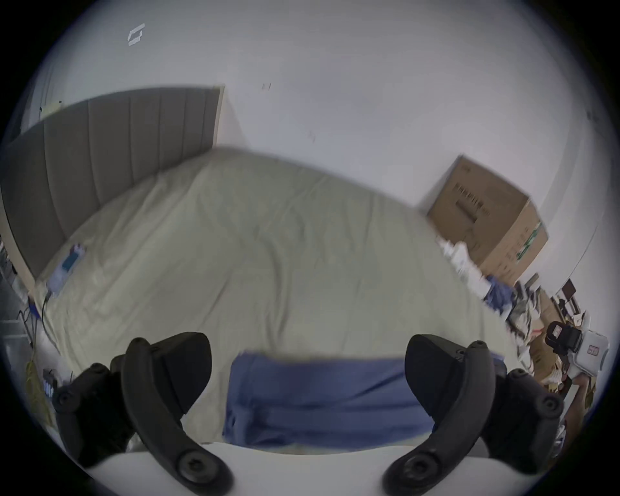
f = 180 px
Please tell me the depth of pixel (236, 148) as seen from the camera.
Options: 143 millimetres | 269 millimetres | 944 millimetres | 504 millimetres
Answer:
944 millimetres
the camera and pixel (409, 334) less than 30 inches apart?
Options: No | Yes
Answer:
Yes
